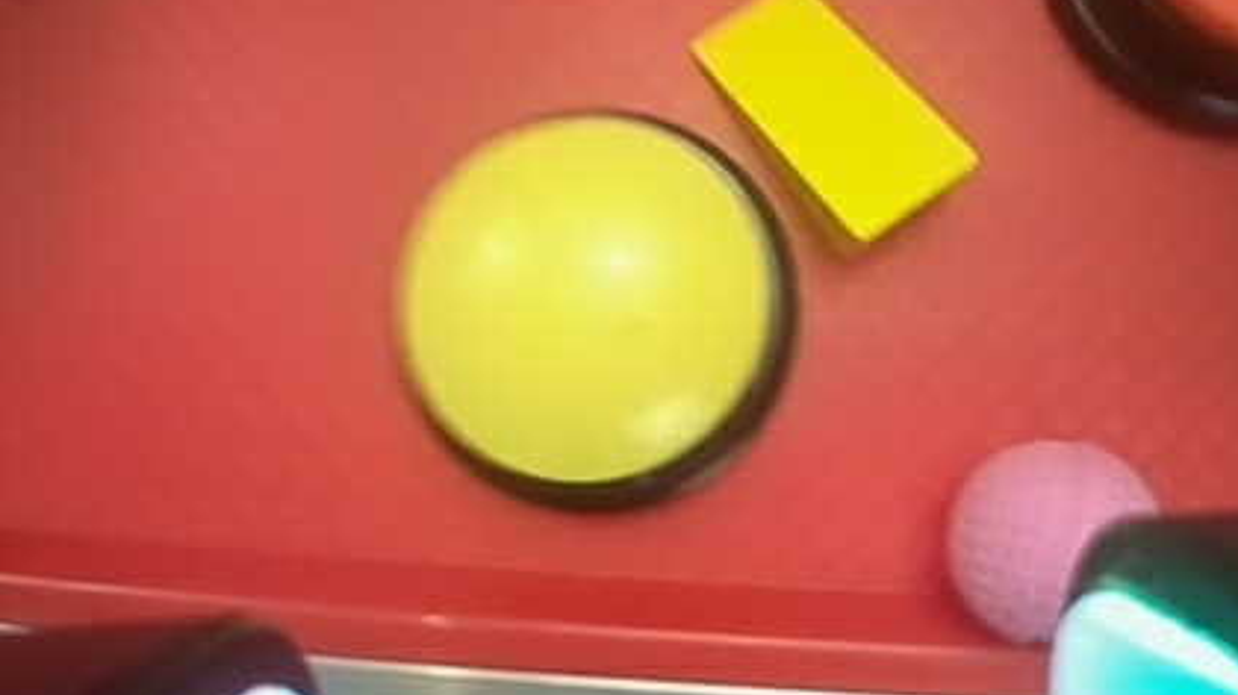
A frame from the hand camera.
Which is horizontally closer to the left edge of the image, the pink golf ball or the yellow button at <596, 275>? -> the yellow button
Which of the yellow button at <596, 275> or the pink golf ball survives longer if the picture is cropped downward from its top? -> the pink golf ball
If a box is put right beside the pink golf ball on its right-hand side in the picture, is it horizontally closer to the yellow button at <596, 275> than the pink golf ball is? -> no
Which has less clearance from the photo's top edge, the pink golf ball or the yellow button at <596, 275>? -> the yellow button
